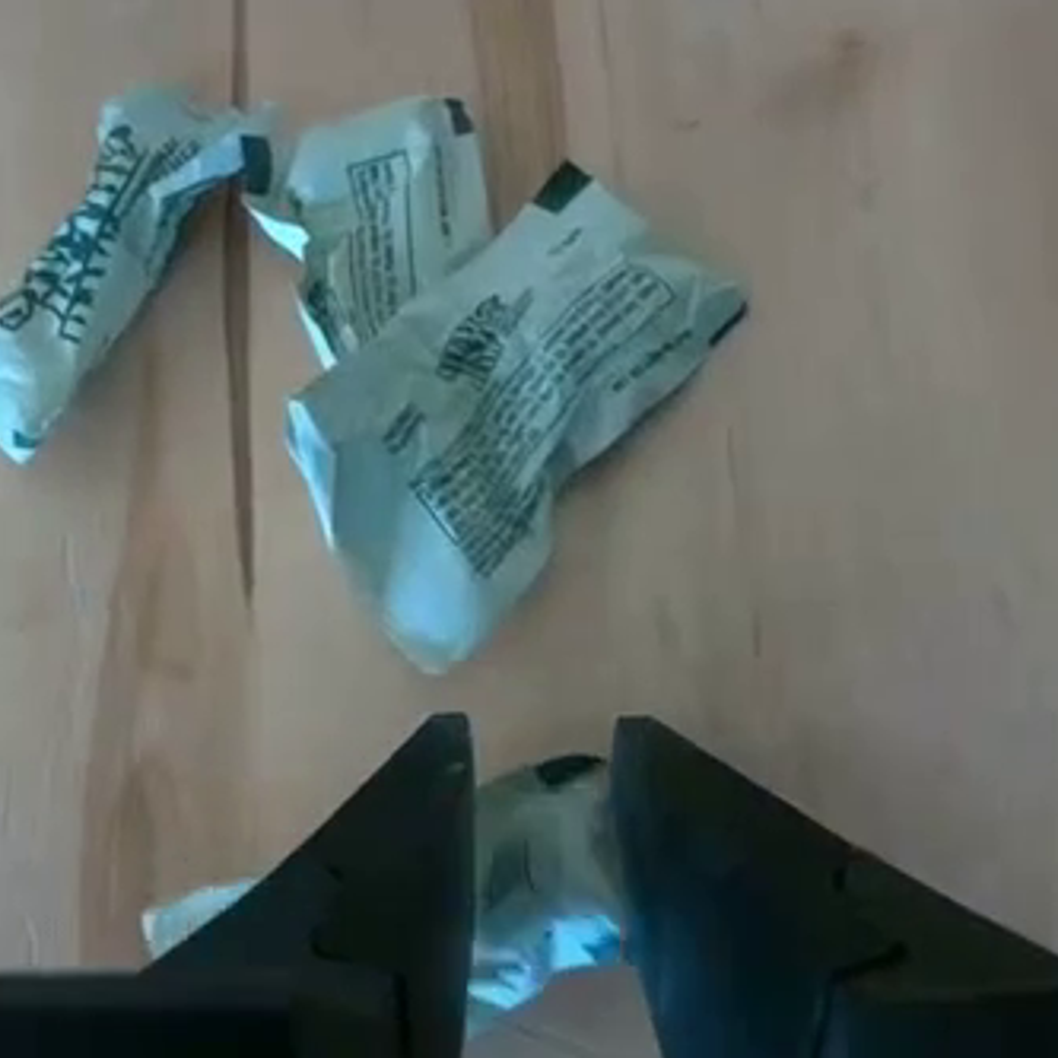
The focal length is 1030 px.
The picture puts the small pale packet @ column 373, row 211 at a depth of 0.126 metres.
The span of the small pale packet @ column 373, row 211 from edge to edge is 0.025 metres.
